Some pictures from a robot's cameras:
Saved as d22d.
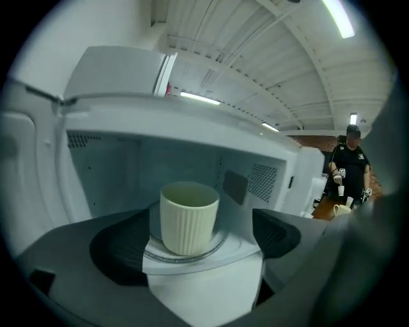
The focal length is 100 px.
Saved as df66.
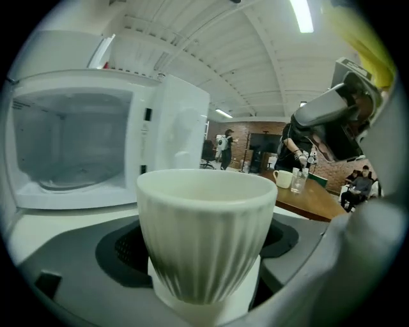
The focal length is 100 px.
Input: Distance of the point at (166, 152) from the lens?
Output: 0.15 m
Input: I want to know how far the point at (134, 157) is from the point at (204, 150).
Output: 4.22 m
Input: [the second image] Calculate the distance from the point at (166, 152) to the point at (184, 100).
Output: 0.10 m
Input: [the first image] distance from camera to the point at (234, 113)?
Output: 4.26 m
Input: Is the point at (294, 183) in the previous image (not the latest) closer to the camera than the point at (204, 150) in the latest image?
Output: Yes
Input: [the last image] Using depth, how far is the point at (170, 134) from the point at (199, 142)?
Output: 0.06 m
